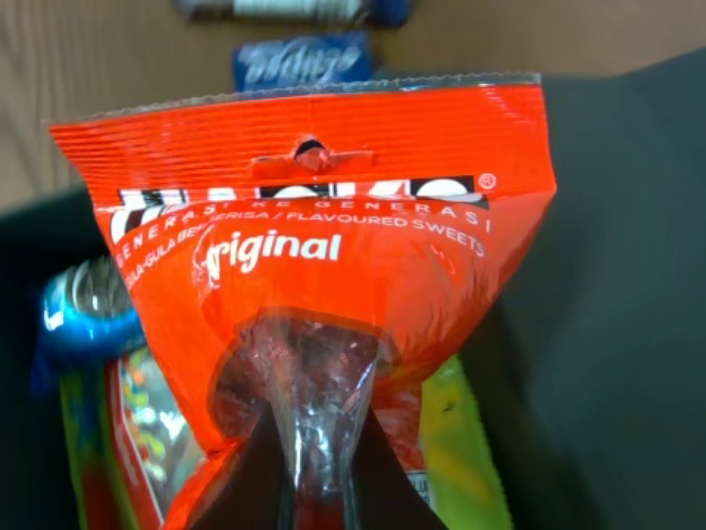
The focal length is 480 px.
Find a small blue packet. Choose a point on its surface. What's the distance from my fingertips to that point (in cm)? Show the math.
Where the fingertips would meet: at (307, 437), depth ≈ 9.5 cm
Small blue packet: at (318, 59), depth ≈ 26.3 cm
Forward = object depth − fingertip depth = 26.3 − 9.5 = 16.8 cm
Right of the fingertips ≈ 0.5 cm
Down from the fingertips ≈ -14.7 cm
Total distance = √(forward² + right² + down²) = √(16.8² + 0.5² + (-14.7)²) = 22.3 cm
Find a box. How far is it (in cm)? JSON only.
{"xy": [625, 359], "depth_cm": 18.7}
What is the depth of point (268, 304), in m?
0.08
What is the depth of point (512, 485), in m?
0.18
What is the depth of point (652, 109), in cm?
26.8
